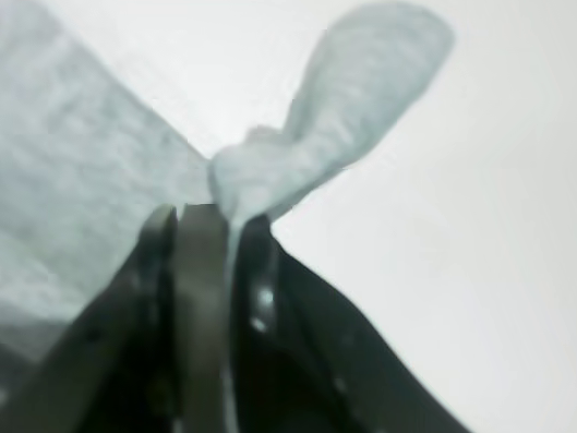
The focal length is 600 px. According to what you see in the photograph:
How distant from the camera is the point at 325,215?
0.19m

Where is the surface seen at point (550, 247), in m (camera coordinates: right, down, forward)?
(0.091, 0.011, 0.212)

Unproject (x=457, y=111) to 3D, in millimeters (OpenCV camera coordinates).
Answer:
(56, -34, 208)

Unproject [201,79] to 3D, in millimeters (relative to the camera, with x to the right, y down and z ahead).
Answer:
(-26, -40, 182)

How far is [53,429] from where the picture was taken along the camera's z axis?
0.209 feet

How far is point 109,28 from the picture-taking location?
0.18m

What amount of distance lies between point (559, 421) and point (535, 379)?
0.02 m

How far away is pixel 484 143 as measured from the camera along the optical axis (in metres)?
0.21

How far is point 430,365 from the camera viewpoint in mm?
192

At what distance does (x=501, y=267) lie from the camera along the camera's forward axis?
0.21 metres

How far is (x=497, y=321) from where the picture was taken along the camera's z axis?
0.665 ft

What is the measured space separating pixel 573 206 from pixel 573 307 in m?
0.04

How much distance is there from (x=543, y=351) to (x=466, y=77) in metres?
0.10

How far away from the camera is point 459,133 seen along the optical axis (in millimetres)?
208

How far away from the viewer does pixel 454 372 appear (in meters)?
0.20

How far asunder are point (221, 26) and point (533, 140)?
0.372 feet
